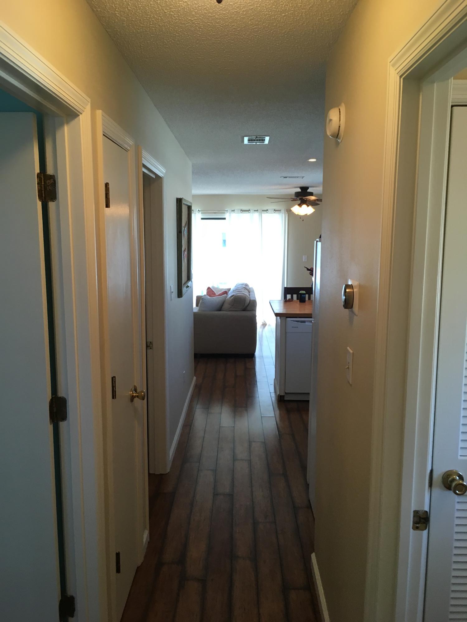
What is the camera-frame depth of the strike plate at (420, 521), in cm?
134.8
